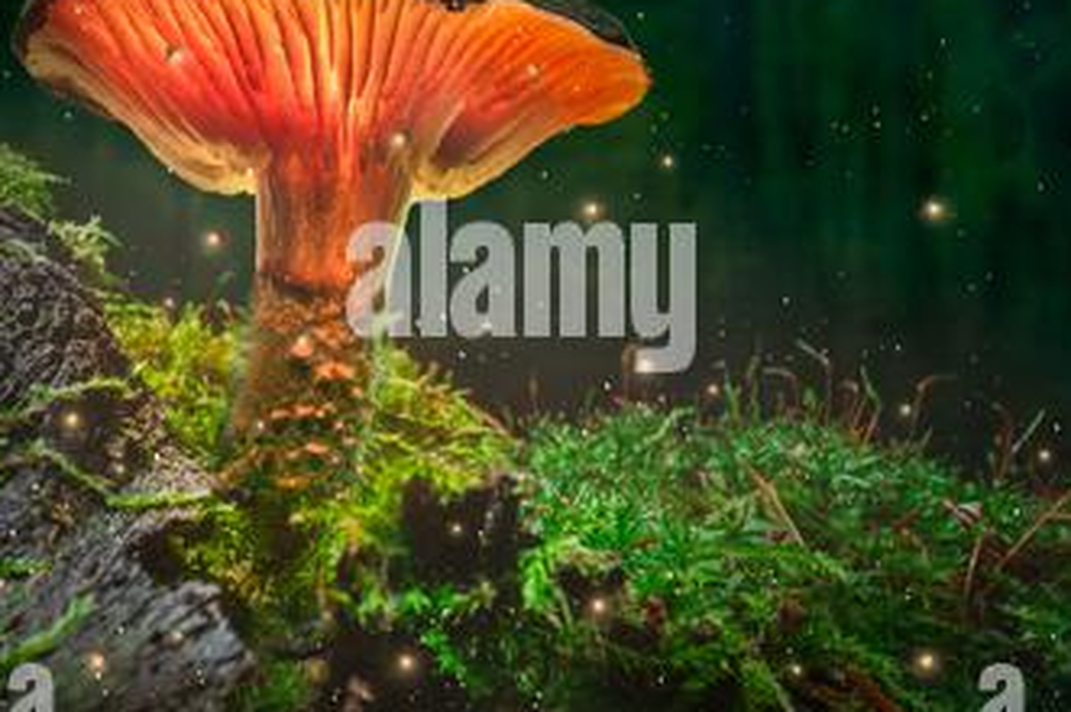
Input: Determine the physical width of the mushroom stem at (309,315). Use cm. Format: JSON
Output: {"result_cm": 1.3}
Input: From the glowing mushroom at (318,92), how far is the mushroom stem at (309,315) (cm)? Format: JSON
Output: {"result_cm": 2.5}
